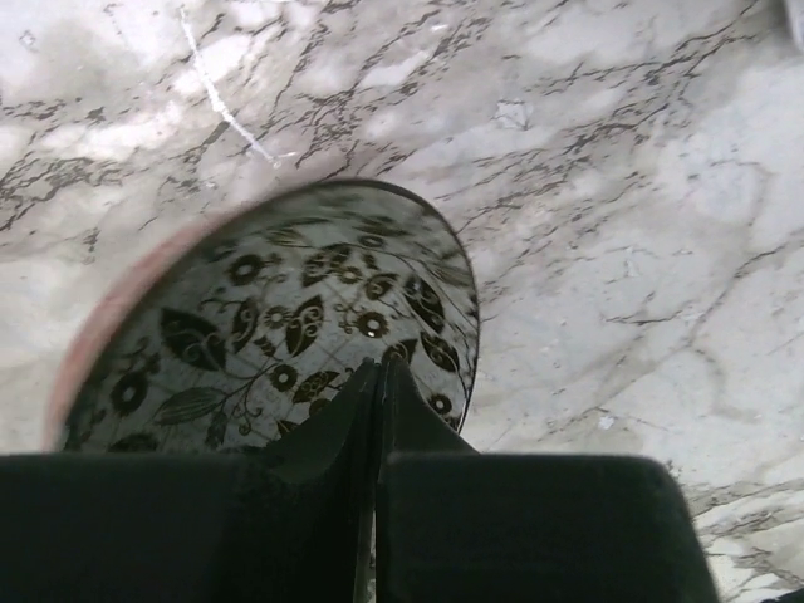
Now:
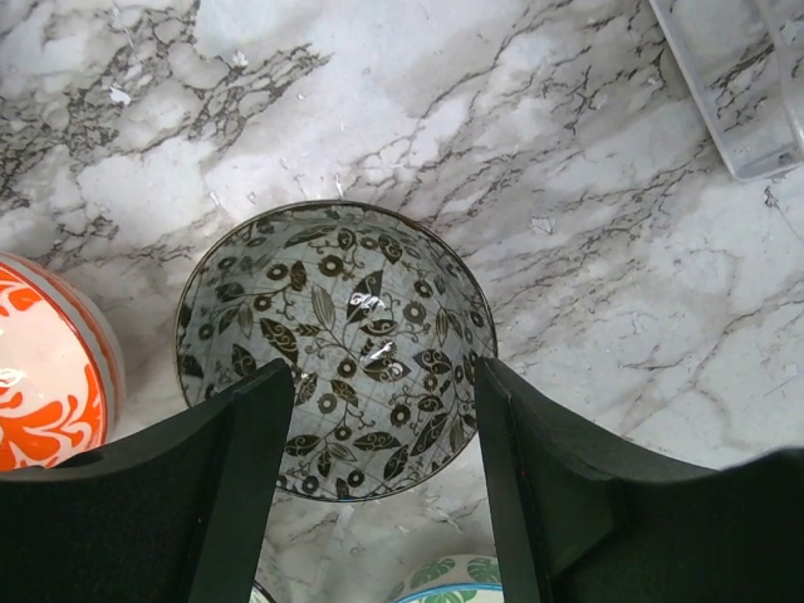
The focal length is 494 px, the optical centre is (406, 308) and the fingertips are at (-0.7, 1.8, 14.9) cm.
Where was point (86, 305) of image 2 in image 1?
out of view
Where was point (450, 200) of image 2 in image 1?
[374, 65]
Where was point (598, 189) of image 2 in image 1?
[599, 60]
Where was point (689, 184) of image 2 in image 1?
[726, 59]
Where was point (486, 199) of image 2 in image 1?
[432, 66]
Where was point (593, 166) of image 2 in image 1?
[595, 21]
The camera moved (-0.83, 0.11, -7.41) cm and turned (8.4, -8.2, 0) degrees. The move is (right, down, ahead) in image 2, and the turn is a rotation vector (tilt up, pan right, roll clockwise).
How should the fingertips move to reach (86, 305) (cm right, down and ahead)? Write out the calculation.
Same point in image 1: out of view, so can't triangulate
Depth by eye ~ 19.9 cm
Right of the camera ~ -13.1 cm
Down from the camera ~ -0.1 cm
Offset = (right, down, depth) - fingertips = (-13.1, -0.1, 19.9) - (-0.7, 1.8, 14.9) = (-12.4, -1.9, 5.0) cm
Between the fingers? no
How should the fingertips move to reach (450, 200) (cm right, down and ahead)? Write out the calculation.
Same point in image 1: (374, 65)
Lens distortion: small
With the camera's turn undone = (374, 65) rotated by (-8.4, 8.2, 0) degrees = (445, 149)
Shift in y = 149 - 200 = -51 px
Pixels from centre = 149 - 308 = -159 px
Depth = (focal length * move down - pixels from centre * move ahead) / shift = (494 * 0.11 - (-159) * (-7.41)) / (-51) = (54.34 - 1178.19) / (-51) = -1123.85 / (-51) = 22.0 cm
Right of the camera = (x - centre x) * depth / focal length = (450 - 406) * 22.0 / 494 = 2.0 cm
Down from the camera = (y - centre y) * depth / focal length = (200 - 308) * 22.0 / 494 = -4.8 cm
Offset = (right, down, depth) - fingertips = (2.0, -4.8, 22.0) - (-0.7, 1.8, 14.9) = (2.7, -6.6, 7.1) cm
Between the fingers? no
